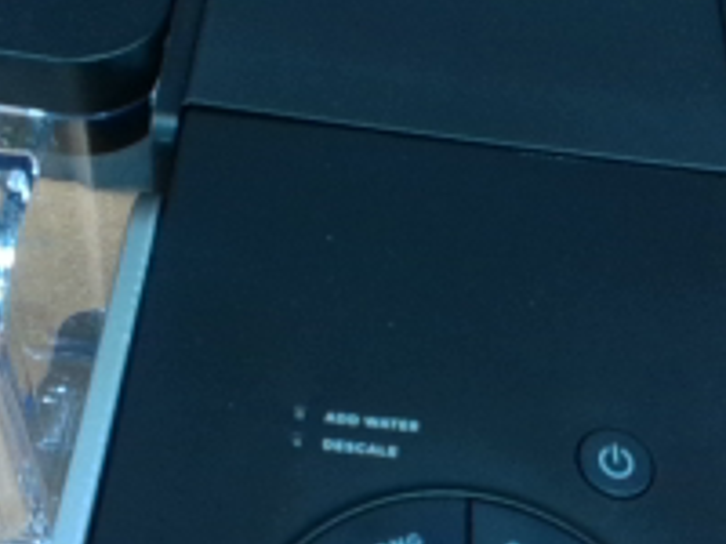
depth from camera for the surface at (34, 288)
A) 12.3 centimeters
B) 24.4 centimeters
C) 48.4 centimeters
B
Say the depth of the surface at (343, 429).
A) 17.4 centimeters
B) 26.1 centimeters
A
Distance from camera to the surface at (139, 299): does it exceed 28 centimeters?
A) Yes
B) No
B
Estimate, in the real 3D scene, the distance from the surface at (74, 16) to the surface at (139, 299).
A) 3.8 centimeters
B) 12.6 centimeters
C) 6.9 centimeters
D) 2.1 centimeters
C
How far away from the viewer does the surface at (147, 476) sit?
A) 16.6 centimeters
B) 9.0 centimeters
A
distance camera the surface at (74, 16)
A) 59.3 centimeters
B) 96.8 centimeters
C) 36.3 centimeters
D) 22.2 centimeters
D
